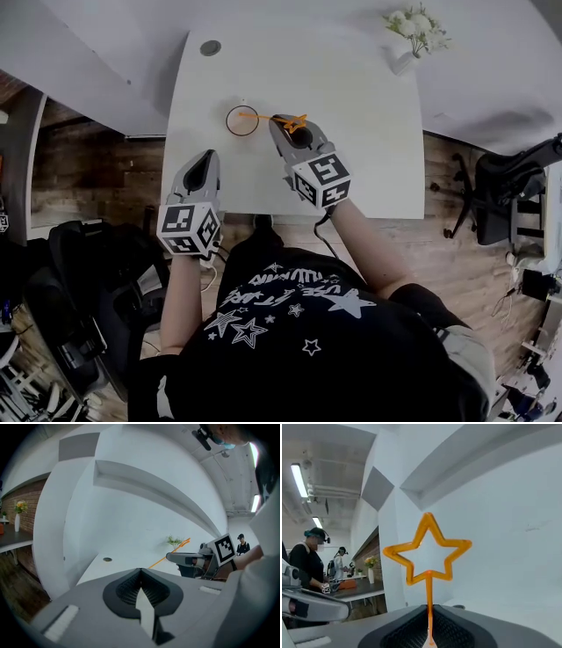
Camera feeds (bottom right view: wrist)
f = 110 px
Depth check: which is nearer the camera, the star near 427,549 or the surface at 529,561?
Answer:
The surface at 529,561
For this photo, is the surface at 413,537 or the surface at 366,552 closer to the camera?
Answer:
The surface at 413,537
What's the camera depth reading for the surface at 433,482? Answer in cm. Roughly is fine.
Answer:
~69 cm
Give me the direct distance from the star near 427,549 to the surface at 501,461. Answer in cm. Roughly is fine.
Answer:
~61 cm
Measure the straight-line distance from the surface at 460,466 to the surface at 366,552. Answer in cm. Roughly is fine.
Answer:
~238 cm
